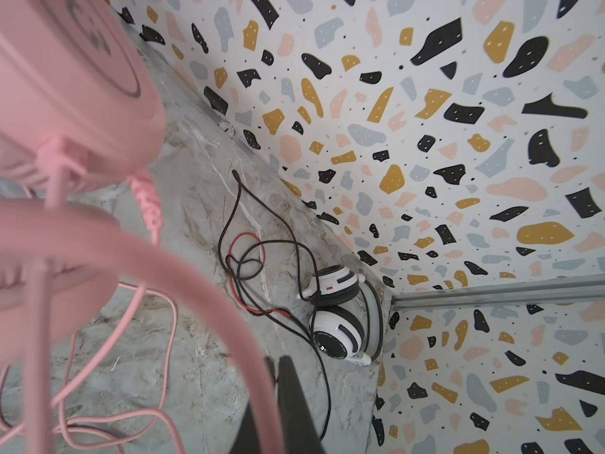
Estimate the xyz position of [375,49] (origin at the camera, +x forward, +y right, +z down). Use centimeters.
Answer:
(36.4, 9.8, -23.0)

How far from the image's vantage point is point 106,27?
4.19 inches

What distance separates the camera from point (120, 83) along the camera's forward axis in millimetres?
98

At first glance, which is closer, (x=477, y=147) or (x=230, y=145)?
(x=477, y=147)

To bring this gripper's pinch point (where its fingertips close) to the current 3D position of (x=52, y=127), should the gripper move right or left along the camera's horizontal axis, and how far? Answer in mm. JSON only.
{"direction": "left", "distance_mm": 67}

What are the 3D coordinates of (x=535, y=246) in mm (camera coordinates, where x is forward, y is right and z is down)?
(501, 408, 32)

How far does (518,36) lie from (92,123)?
1.406 feet

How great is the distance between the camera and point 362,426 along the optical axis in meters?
0.536

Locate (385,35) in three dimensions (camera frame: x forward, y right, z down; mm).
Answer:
(349, 107, -237)

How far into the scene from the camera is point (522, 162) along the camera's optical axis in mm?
409

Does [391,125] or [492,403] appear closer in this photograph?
[391,125]

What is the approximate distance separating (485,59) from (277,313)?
45.8 cm

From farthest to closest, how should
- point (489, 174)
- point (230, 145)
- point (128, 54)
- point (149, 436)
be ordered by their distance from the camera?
point (230, 145), point (489, 174), point (149, 436), point (128, 54)

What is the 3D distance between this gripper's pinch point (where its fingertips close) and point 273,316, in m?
0.388

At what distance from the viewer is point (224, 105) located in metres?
0.506

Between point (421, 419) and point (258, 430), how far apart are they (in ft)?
2.125

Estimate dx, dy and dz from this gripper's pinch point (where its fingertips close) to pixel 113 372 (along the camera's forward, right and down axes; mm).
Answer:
(203, -226, 120)

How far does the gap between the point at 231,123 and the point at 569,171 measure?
1.822 feet

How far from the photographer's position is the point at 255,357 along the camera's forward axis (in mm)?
73

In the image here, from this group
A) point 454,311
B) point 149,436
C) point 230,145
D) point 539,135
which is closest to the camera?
point 149,436

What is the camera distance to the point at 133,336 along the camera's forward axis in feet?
1.048

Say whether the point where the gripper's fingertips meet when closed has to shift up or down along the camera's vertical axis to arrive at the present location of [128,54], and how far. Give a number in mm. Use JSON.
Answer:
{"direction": "up", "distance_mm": 131}

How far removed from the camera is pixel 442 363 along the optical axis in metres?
0.600

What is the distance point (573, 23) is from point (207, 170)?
1.617 feet

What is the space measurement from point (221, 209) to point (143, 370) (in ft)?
0.835

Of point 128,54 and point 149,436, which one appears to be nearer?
point 128,54

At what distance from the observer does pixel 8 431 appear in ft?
0.759
